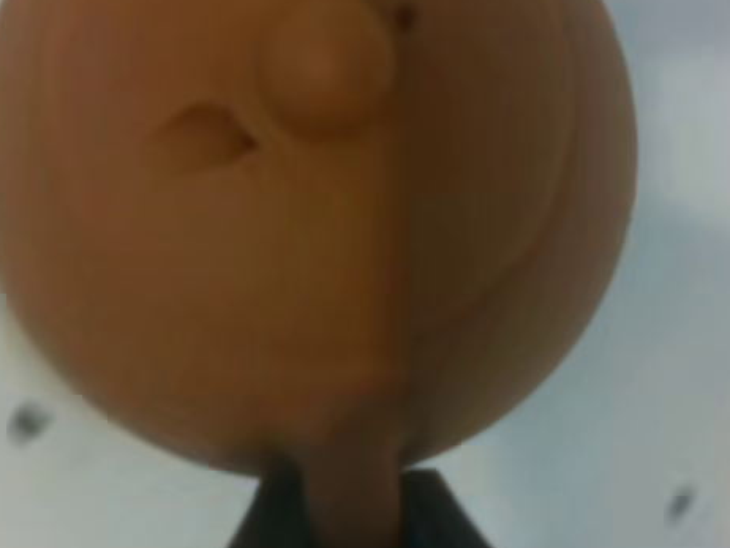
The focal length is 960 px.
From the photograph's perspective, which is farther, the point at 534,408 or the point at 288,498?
the point at 534,408

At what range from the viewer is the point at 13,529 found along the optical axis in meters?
0.254

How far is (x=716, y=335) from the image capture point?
12.34 inches

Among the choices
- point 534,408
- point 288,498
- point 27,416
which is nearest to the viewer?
point 288,498

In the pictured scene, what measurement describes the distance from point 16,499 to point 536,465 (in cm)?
15.1

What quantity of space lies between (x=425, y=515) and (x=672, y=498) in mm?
232

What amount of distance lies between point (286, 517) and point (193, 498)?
17.4 cm

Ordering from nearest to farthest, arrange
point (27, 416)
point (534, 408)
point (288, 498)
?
point (288, 498)
point (27, 416)
point (534, 408)

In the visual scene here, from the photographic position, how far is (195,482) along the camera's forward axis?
26.8cm

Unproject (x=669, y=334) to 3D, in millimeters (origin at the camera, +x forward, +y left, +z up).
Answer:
(309, -95, -19)

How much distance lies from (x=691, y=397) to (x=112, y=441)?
0.179 m

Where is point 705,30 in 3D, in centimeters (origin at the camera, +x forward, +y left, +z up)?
(30.9, -10.6, 7.6)

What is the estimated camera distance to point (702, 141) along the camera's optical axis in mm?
310

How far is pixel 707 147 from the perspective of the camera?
0.310 metres

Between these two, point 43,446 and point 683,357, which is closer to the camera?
point 43,446

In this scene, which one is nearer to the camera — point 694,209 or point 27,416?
point 27,416

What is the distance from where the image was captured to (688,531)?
0.314m

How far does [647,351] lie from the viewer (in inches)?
12.07

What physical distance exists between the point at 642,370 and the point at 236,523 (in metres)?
0.134

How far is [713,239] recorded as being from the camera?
31.2cm

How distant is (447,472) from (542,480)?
3.1cm

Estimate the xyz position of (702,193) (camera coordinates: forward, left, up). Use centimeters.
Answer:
(31.0, -10.5, 2.5)

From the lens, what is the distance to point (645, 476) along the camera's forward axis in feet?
1.013
